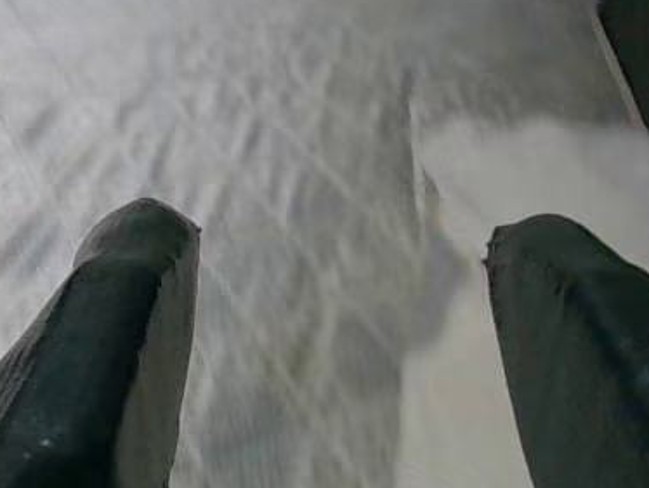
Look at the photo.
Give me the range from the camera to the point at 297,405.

around 53.5cm

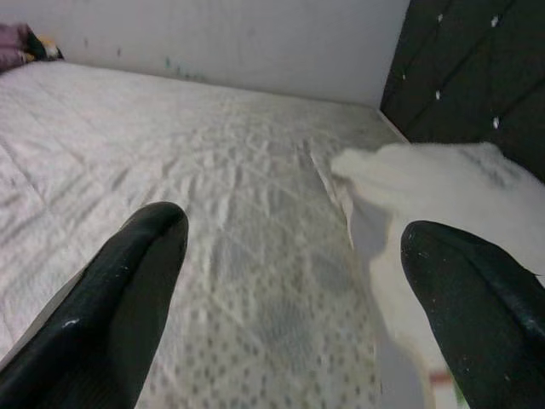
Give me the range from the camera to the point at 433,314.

around 8.7cm

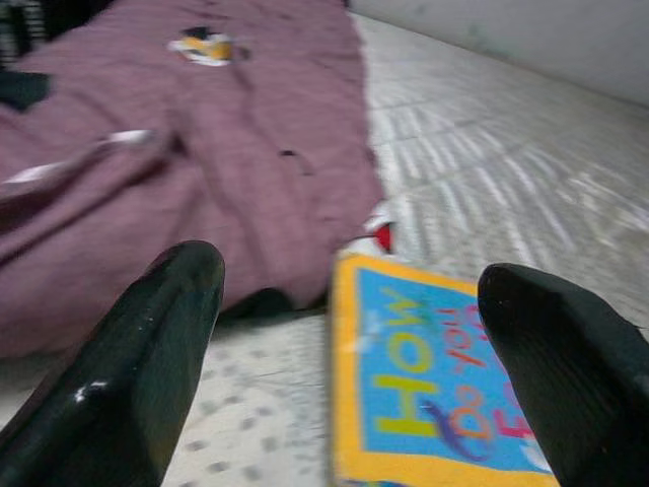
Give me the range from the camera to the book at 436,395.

around 25.9cm

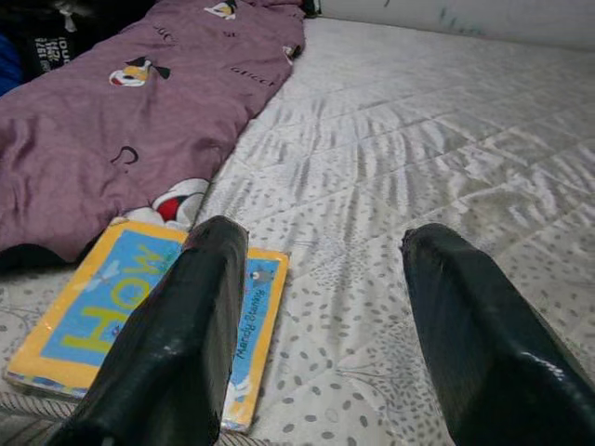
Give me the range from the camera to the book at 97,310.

around 31.3cm

